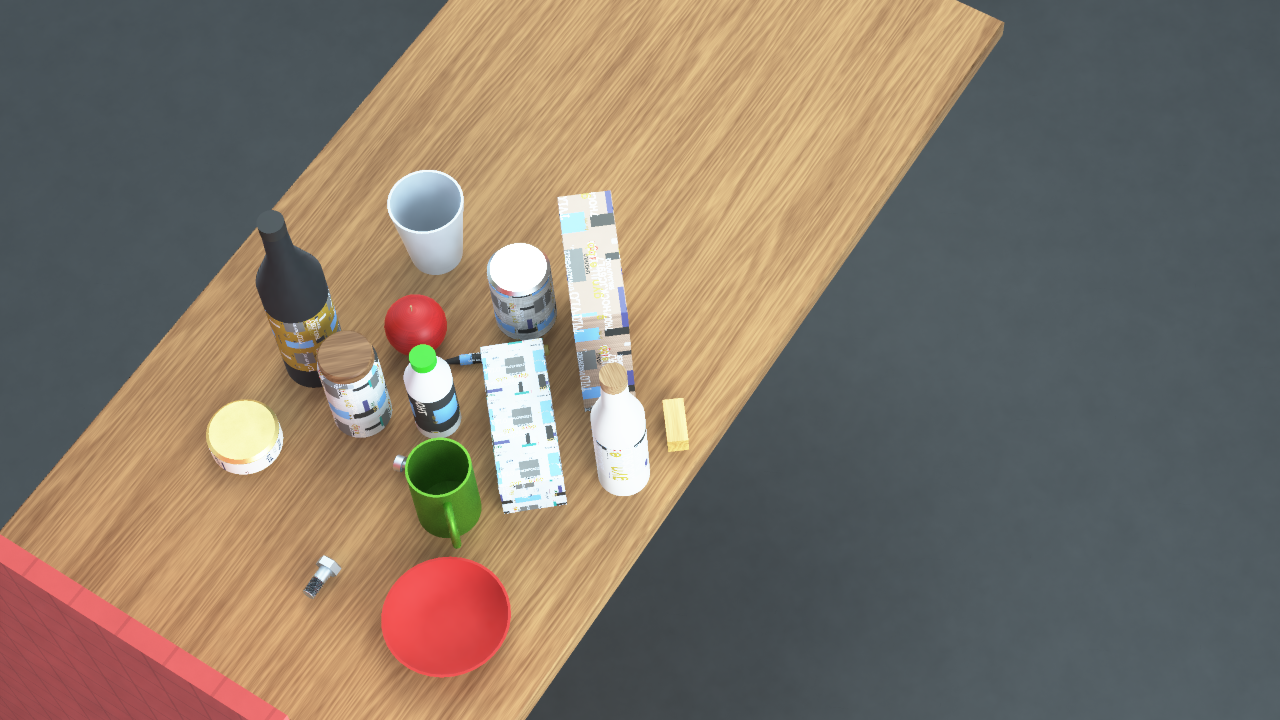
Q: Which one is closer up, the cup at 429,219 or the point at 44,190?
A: The cup at 429,219
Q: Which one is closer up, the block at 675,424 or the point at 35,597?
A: The point at 35,597
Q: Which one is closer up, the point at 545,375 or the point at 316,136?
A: The point at 545,375
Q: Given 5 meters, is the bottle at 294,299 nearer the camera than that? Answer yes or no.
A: Yes
